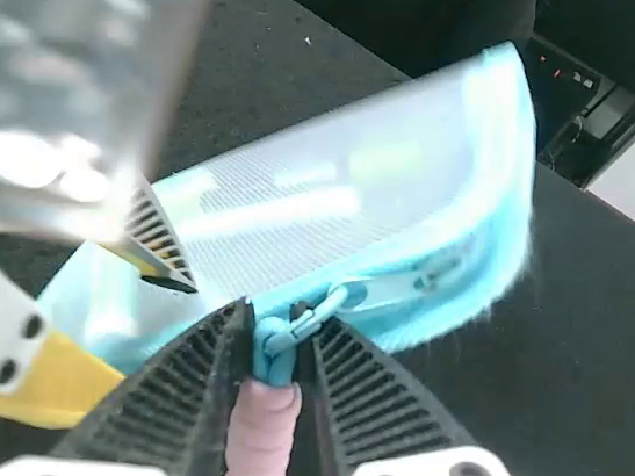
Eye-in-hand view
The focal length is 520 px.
Looking at this photo, what's the depth of the surface at [173, 186]?
A. 54.8 centimeters B. 30.6 centimeters
B.
Can you tell me which is farther away, the surface at [236, 135] or the surface at [319, 339]?
A. the surface at [319, 339] B. the surface at [236, 135]
B.
If you measured from the camera, how much farther would the surface at [527, 290] be than the surface at [88, 432]?
A. 26.7 centimeters B. 6.6 centimeters C. 53.7 centimeters D. 13.3 centimeters
A.
Which is further into the scene, the surface at [426, 464] or the surface at [269, 382]?
A. the surface at [426, 464] B. the surface at [269, 382]
B.
